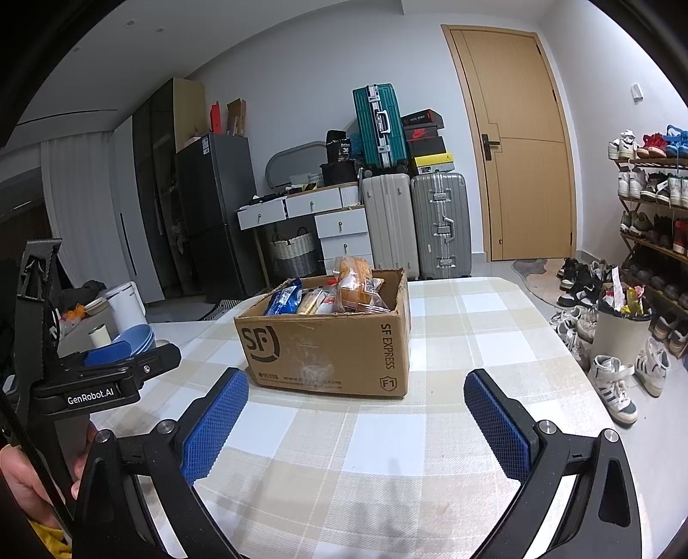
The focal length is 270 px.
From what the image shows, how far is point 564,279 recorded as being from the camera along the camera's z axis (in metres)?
1.41

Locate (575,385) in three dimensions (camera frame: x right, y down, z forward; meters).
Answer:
(0.255, 0.102, 0.216)

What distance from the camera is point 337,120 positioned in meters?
1.92

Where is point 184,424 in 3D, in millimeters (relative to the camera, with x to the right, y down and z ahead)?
(-55, 41, 65)

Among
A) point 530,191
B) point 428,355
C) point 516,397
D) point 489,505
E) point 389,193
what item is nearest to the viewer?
point 489,505

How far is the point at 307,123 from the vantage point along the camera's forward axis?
1.97 metres

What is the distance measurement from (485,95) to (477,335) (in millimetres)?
2363

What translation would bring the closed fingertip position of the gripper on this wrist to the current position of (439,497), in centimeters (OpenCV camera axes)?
(6.5, 12.3, 3.0)

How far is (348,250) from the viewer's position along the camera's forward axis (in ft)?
5.98

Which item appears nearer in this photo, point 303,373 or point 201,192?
point 303,373

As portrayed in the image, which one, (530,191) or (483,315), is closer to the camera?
(483,315)

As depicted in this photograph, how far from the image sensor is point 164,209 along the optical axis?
209.1 cm

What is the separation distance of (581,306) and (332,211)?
1.67 metres

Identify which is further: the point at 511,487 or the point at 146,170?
the point at 146,170

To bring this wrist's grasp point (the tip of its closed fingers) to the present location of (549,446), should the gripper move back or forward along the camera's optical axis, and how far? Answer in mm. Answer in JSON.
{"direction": "back", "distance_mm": 76}

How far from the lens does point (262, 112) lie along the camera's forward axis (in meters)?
1.97

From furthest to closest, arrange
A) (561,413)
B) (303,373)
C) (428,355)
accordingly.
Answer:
(428,355) → (303,373) → (561,413)

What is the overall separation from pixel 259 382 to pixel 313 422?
4.50 inches

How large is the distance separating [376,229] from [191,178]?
5.573 ft

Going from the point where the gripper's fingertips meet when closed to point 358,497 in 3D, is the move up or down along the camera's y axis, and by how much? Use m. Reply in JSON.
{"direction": "down", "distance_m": 0.129}

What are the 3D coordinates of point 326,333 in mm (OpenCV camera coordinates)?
(-31, 37, 271)

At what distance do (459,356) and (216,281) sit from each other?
236.0 cm

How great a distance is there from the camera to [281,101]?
190.9cm

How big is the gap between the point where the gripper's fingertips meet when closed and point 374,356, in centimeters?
13.9

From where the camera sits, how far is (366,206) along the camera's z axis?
166.7 cm

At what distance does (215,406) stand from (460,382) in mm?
275

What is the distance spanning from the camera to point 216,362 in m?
0.41
